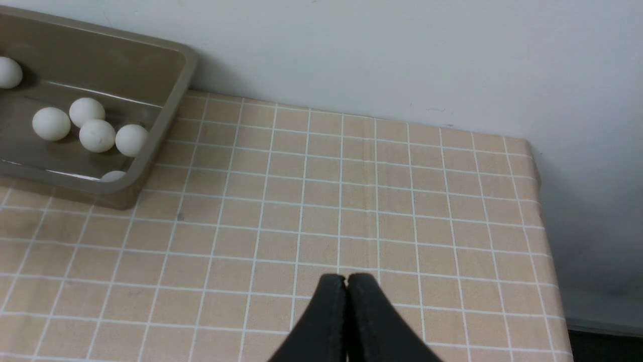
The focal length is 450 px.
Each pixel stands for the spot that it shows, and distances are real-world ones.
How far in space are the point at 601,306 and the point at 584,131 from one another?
719mm

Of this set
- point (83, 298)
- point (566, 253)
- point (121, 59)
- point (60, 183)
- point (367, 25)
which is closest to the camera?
point (60, 183)

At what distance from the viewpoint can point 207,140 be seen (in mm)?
598

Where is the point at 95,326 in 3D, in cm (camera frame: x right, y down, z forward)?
(-23.4, 13.6, 45.4)

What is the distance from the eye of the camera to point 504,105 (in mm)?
624

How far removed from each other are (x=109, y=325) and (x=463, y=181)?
17.85 inches

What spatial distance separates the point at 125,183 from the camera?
44.5 centimetres

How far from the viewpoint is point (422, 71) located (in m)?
0.587

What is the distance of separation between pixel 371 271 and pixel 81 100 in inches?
15.94

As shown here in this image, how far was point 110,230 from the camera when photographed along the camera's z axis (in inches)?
20.14

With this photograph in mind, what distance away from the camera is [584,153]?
69.1cm

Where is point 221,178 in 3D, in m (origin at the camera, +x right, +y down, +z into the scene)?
(-0.137, -0.014, 0.569)

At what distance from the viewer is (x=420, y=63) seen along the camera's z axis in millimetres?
577

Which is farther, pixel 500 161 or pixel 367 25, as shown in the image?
pixel 500 161

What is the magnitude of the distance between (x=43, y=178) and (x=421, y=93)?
0.452m

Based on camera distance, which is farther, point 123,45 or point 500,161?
point 500,161

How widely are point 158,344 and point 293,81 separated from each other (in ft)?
1.190

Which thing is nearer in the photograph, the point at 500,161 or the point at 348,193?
the point at 348,193

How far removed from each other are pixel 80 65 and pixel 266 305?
15.64 inches

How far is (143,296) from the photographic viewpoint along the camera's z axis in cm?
47.6

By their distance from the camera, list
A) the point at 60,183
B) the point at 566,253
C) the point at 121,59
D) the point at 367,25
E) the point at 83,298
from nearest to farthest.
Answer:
1. the point at 60,183
2. the point at 83,298
3. the point at 367,25
4. the point at 121,59
5. the point at 566,253

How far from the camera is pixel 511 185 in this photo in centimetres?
62.2

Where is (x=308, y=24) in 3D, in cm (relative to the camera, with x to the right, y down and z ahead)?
(-2.8, -19.6, 54.4)
